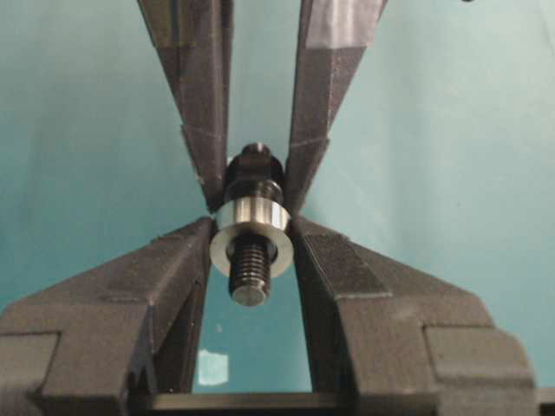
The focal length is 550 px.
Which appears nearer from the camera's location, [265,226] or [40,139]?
[265,226]

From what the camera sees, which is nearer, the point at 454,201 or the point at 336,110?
the point at 336,110

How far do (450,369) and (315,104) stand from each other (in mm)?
81

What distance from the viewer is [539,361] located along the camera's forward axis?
215 millimetres

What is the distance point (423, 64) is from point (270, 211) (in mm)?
159

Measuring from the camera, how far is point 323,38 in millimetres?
129

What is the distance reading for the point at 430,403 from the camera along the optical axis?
0.066m

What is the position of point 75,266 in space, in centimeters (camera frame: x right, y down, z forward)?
(-7.3, 2.4, 20.9)

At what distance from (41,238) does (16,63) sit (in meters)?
0.090

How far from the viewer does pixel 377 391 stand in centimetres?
6.6

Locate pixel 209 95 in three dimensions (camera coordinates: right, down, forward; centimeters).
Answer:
(-1.4, -2.7, 13.7)

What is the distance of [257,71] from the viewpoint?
0.872ft

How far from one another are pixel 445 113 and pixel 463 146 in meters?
0.019

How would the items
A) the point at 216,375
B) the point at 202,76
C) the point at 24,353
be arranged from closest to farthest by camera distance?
the point at 24,353, the point at 202,76, the point at 216,375

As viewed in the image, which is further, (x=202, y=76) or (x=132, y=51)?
(x=132, y=51)

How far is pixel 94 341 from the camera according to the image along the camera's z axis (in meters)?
0.074

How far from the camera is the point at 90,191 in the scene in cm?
22.4

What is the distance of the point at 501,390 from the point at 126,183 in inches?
7.28

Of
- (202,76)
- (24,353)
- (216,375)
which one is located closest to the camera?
(24,353)

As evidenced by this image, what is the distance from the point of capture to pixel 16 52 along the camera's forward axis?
25.3 centimetres

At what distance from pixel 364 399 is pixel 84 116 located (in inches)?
8.09

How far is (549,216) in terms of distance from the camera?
24.2 cm

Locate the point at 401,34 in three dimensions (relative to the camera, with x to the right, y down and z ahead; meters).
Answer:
(0.069, -0.088, 0.283)
